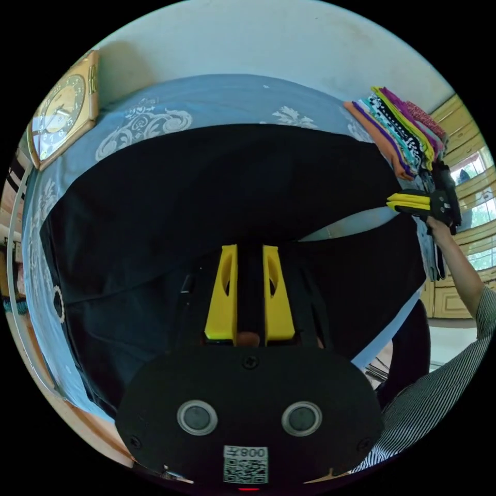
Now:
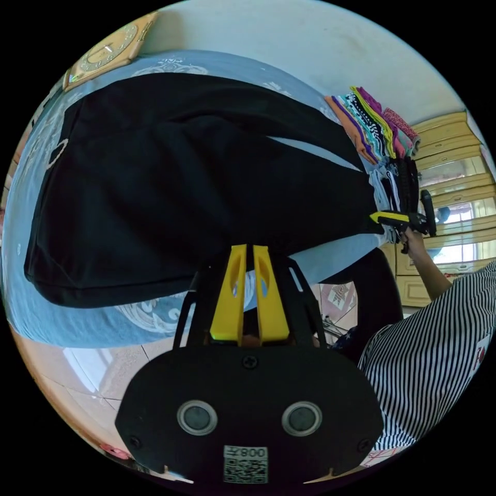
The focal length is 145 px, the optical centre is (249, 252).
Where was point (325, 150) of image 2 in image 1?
[372, 209]
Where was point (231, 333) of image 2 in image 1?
on the gripper
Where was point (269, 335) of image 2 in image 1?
on the gripper
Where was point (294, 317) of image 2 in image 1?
on the gripper
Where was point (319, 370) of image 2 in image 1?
on the gripper
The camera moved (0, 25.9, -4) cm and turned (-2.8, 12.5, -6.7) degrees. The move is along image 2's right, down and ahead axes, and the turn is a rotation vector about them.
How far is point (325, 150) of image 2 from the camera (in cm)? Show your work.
Match in image 1: (372, 209)
Lens distortion: too large to triangulate
Depth ≈ 38.6 cm
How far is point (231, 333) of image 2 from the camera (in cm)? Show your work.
Match in image 1: it moves with the camera, so can't triangulate
Depth ≈ 6.2 cm
